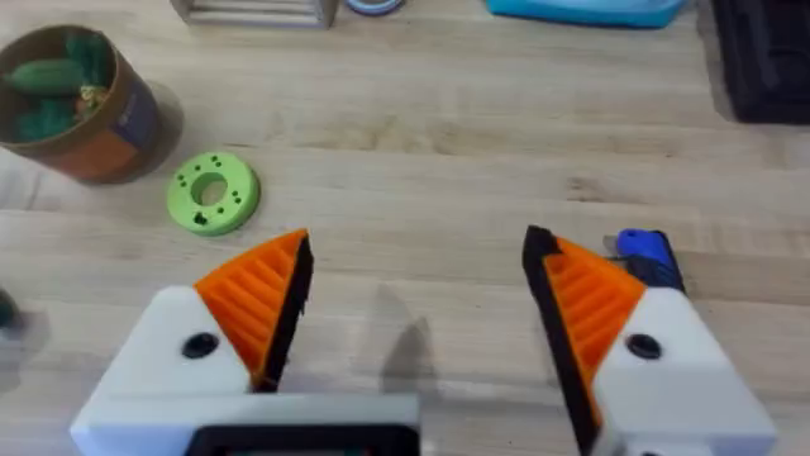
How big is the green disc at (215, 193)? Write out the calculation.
Physical size ≈ 9.2 cm
Edge pixels: (167, 193), (258, 193)
Size in pixels = 258 − 167 = 91 px
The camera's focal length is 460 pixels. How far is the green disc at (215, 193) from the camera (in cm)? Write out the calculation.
Depth = focal length × physical size ÷ size in pixels = 460 × 9.2 ÷ 91 = 46.5 cm
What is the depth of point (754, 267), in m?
0.432
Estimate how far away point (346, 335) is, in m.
0.428
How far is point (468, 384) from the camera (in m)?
0.408
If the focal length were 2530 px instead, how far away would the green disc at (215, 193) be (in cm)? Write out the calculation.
Depth = focal length × physical size ÷ size in pixels = 2530 × 9.2 ÷ 91 = 255.8 cm
